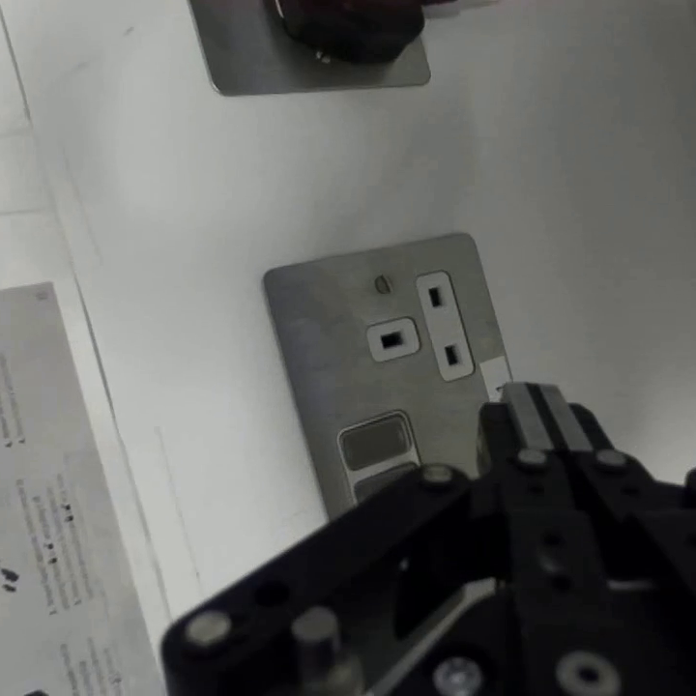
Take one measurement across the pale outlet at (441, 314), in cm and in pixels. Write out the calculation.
True size ≈ 4.0 cm
Edges: (430, 273), (459, 378)
Apparent size = √((459 − 430)² + (378 − 273)²) = 109 px
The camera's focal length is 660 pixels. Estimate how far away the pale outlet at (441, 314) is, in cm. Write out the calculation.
Depth = focal length × true size ÷ apparent size = 660 × 4.0 ÷ 109 = 24.2 cm
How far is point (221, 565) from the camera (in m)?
0.199
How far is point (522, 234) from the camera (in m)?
0.267
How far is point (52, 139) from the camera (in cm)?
19.4
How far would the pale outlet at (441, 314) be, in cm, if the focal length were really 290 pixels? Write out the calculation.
Depth = focal length × true size ÷ apparent size = 290 × 4.0 ÷ 109 = 10.6 cm
